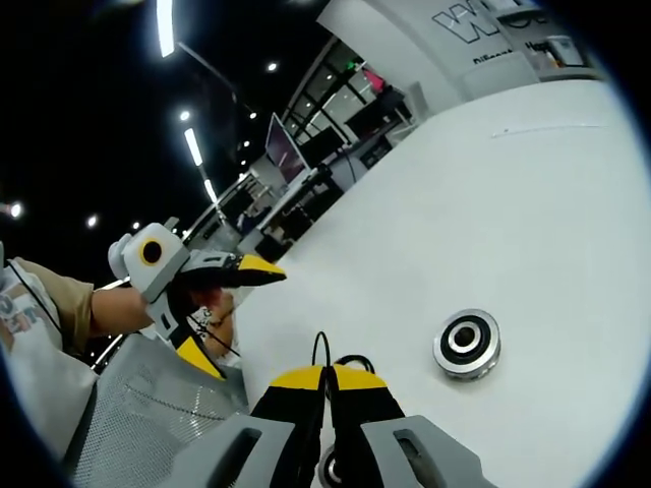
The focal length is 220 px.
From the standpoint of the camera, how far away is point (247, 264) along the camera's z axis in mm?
195

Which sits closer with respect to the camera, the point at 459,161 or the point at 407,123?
the point at 459,161

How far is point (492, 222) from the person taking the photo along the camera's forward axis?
163mm

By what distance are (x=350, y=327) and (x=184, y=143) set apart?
3.442 m

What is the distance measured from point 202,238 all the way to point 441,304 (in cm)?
504.7

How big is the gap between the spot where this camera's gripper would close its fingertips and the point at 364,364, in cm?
4.5

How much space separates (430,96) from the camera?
1377mm

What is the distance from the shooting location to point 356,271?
10.75 inches

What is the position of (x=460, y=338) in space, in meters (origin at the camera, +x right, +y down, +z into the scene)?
(0.075, 0.046, 0.100)

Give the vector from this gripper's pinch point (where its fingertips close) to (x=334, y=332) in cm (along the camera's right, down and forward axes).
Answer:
(0.2, 1.5, 8.7)

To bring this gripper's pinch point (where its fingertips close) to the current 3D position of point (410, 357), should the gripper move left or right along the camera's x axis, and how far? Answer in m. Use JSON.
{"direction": "right", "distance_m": 0.055}

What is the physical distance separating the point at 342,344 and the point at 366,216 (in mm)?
264

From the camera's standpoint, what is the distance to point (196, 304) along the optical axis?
8.95 inches

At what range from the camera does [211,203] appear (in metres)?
4.418

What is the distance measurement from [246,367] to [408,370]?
0.790ft

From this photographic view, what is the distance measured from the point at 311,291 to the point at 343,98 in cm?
387.1

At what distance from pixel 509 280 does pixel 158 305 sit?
0.316 metres

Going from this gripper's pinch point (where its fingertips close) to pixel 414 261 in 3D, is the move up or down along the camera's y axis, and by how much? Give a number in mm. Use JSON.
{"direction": "up", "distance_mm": 58}

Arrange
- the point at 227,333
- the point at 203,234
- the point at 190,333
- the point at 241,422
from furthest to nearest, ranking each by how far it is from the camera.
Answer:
the point at 203,234
the point at 227,333
the point at 190,333
the point at 241,422

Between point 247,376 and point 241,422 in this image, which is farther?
point 247,376

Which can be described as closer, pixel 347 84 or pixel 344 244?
pixel 344 244

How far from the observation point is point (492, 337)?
87mm

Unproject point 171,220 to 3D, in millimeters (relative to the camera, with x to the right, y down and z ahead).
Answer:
(-3029, -742, 3319)

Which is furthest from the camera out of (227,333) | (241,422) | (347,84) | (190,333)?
(347,84)

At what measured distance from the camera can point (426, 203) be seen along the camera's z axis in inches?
10.86

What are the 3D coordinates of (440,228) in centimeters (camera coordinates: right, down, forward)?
(12.6, -3.4, 21.6)

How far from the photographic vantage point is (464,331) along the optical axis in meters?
0.101
